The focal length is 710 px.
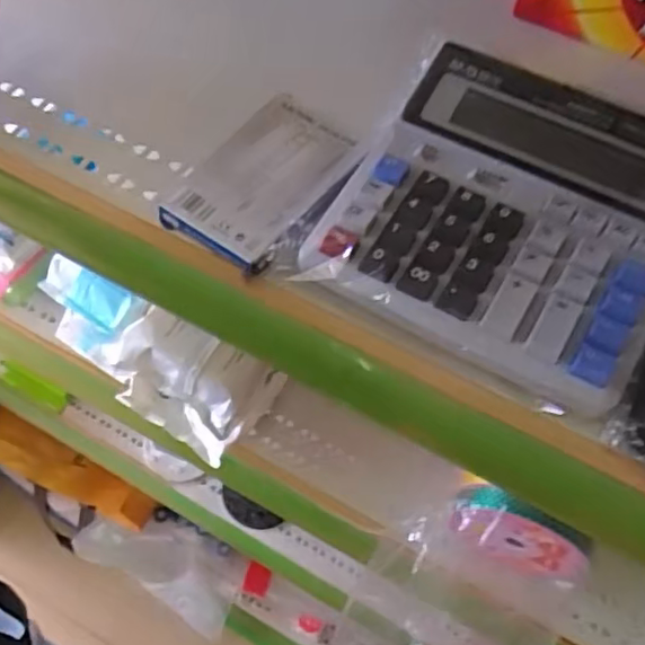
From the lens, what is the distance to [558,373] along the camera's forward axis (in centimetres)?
32.7

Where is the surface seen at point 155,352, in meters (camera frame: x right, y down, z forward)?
(-0.134, 0.026, 0.543)

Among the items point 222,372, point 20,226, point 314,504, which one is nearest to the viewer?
point 20,226

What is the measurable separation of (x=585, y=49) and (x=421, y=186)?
19.2 centimetres

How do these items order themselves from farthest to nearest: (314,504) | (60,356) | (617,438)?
(60,356) → (314,504) → (617,438)

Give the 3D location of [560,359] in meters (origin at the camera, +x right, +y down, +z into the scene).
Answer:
(0.103, 0.019, 0.328)

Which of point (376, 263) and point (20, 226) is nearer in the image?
point (376, 263)

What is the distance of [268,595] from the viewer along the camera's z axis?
1.131 meters

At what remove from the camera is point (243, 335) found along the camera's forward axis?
1.226 feet

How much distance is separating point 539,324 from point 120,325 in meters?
0.373

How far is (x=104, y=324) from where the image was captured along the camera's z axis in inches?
23.36

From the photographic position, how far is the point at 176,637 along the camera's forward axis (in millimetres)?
1282

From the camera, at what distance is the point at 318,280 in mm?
348

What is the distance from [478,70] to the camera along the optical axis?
15.90 inches

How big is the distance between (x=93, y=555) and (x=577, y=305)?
1124mm

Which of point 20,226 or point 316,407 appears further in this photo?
point 316,407

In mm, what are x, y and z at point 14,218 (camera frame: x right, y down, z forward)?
(-187, -61, 412)

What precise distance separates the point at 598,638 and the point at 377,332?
1.219 ft

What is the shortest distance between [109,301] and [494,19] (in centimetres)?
35.8

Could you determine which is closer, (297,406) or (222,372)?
(222,372)

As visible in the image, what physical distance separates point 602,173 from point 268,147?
0.171 meters

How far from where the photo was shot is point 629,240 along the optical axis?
0.361 meters

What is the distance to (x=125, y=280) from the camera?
0.392 meters
